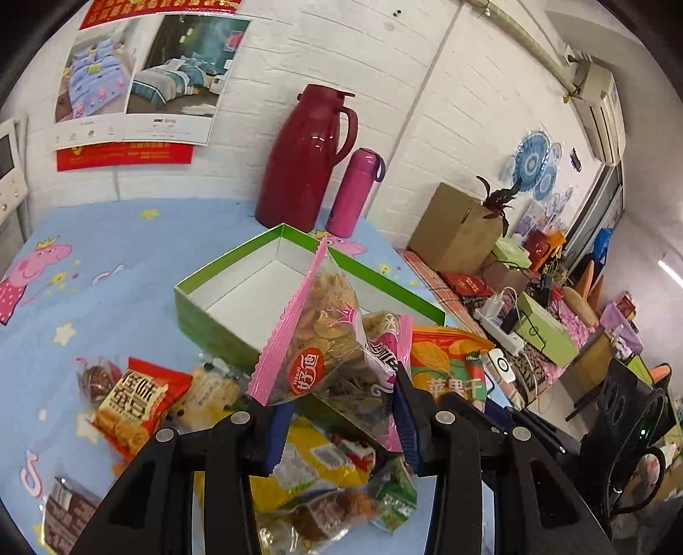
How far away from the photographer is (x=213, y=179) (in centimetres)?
48.1

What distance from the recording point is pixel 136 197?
0.415m

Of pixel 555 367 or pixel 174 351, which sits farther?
pixel 555 367

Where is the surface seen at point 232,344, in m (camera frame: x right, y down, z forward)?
(-0.100, 0.041, 0.223)

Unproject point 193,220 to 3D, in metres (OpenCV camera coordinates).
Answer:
(-0.288, -0.155, 0.433)

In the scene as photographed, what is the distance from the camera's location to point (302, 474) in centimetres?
14.6

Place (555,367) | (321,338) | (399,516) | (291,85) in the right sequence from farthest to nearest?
(555,367), (291,85), (399,516), (321,338)

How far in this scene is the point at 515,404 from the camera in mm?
471

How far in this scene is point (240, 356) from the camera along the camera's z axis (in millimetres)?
229

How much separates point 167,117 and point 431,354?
574mm

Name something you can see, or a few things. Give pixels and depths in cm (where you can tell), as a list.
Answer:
- open green box [222, 329]: 21.7 cm
- pink-edged clear snack bag [329, 346]

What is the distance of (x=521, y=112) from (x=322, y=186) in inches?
32.03

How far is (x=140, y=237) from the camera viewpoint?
347mm

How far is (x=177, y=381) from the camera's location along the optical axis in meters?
0.188

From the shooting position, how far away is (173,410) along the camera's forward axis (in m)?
0.191

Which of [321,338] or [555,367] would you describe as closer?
[321,338]

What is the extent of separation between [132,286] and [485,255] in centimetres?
97.6

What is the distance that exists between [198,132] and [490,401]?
60.2 cm
